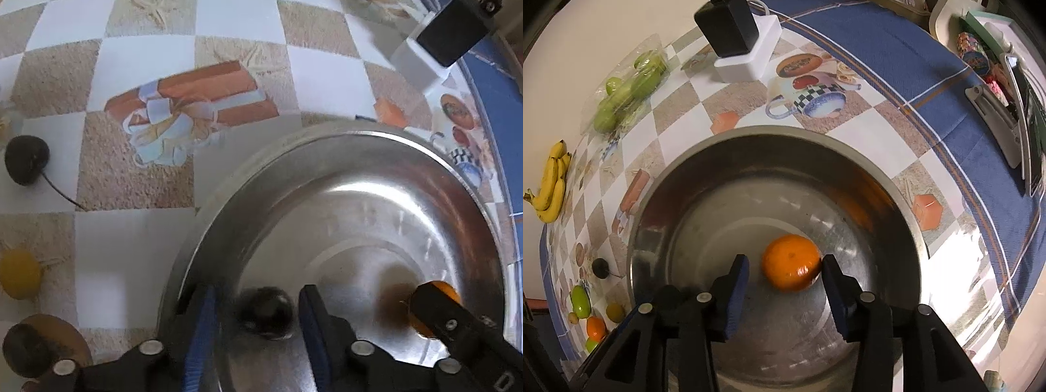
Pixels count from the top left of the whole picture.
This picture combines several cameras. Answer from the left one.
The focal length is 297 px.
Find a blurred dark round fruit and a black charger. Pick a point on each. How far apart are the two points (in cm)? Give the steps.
Blurred dark round fruit: pixel (266, 314), depth ≈ 13.2 cm
Black charger: pixel (450, 27), depth ≈ 16.0 cm
Gap in the image plane ≈ 24.5 cm
Depth gap = 16.0 − 13.2 = 2.8 cm
Distance = √(gap in the image plane² + depth gap²) = √(24.5² + 2.8²) = 24.7 cm
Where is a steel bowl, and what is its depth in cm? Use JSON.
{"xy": [345, 145], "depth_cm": 15.3}
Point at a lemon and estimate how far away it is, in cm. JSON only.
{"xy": [20, 274], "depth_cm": 10.9}
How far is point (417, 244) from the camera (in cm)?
18.0
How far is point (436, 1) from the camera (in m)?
0.277
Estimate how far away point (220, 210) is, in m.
0.124
